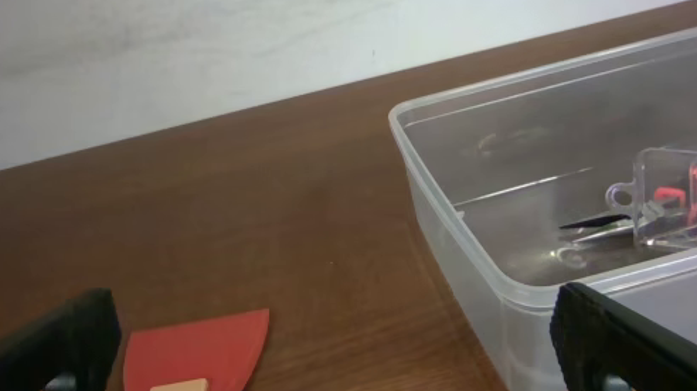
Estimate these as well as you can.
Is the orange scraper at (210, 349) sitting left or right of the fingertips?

Left for the orange scraper at (210, 349).

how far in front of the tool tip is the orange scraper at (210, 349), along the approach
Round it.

Still 13 cm.

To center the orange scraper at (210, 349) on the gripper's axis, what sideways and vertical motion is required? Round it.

Go 8 cm to the left and 17 cm down.

